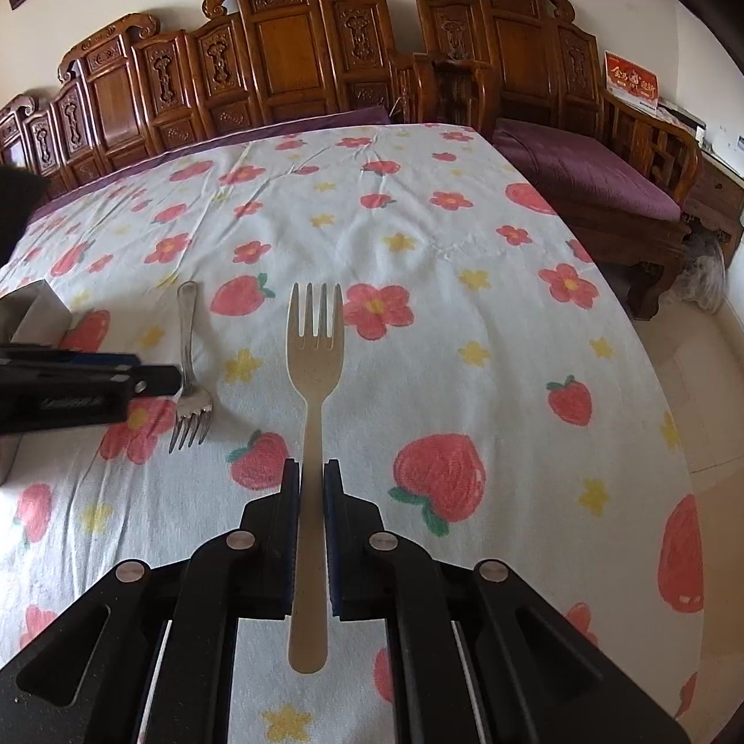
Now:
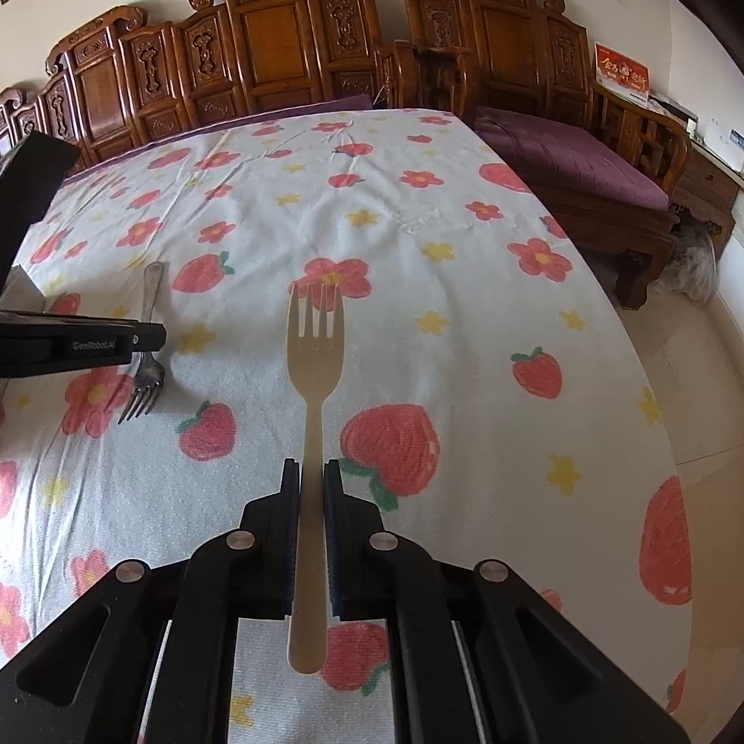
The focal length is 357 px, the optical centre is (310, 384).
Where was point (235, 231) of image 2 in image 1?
[271, 252]
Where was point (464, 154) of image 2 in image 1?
[491, 175]
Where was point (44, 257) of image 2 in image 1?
[65, 270]
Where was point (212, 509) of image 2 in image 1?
hidden
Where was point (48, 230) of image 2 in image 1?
[67, 241]
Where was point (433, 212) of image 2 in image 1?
[466, 236]
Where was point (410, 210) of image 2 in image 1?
[445, 236]
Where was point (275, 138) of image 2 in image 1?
[300, 153]
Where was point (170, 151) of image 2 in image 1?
[191, 163]
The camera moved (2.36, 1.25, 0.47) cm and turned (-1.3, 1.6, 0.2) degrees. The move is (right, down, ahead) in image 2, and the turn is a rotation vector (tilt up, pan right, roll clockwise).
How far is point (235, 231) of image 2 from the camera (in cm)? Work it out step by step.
Match in image 1: (271, 252)
Lens distortion: too large to triangulate
Depth ≈ 29.3 cm
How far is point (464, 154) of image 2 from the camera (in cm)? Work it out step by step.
Match in image 1: (491, 175)
Lens distortion: too large to triangulate
Depth ≈ 34.4 cm
